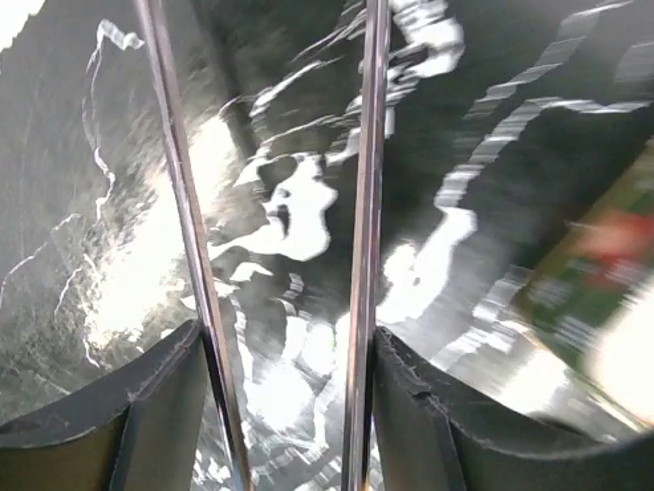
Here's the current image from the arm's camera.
1. What's the distance from my viewpoint to the surface at [541, 321]? A rough figure will do.
It's roughly 0.18 m from the lens.
2. What's the camera depth reading for the surface at [323, 459]? A rough figure will do.
I'd estimate 0.22 m.
3. What's the as-the-crow-flies distance from the surface at [251, 276] to the surface at [585, 239]? A rough figure will do.
Best guess: 0.12 m.
4. The surface at [104, 352] — depth? A rough figure will do.
About 0.21 m from the camera.
5. Checking: how far is the surface at [549, 161] from my camera right now? A rough figure will do.
Its depth is about 0.20 m.
6. In this picture, how far from the camera is the surface at [585, 239]? A rough figure will do.
The surface at [585, 239] sits about 0.19 m away.
